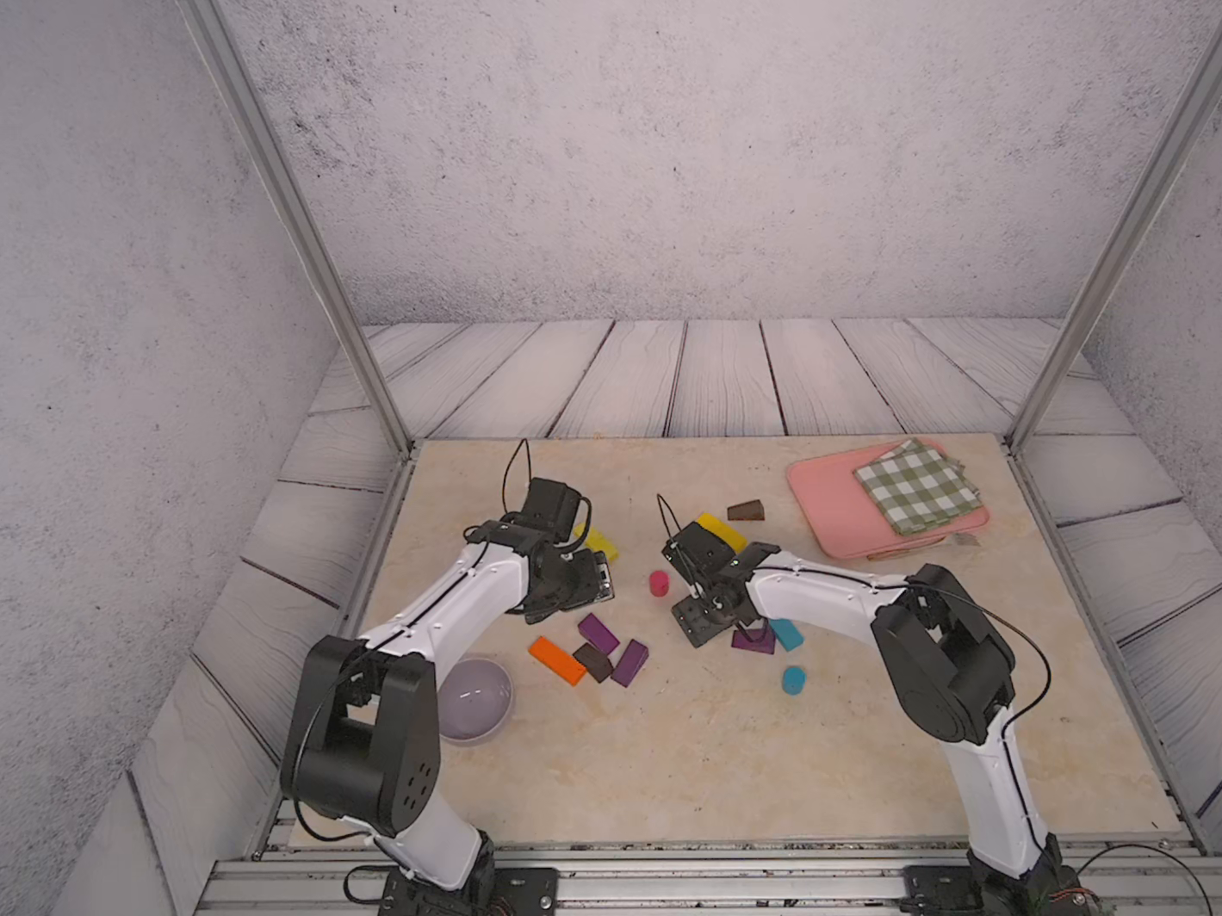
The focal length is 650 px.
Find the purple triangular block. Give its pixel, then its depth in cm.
(595, 632), 97.3 cm
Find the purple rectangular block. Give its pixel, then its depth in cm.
(633, 660), 93.6 cm
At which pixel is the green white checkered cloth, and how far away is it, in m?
(919, 489), 1.139 m
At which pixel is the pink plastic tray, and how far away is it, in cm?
(878, 502), 112.5 cm
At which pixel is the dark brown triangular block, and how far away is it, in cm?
(753, 511), 112.3 cm
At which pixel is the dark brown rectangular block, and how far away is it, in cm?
(596, 665), 93.2 cm
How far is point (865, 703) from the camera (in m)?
0.905
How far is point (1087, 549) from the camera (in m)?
1.082
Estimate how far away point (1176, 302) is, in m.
0.877
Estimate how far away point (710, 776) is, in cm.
84.7
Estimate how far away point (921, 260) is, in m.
1.004
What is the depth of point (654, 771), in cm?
85.4
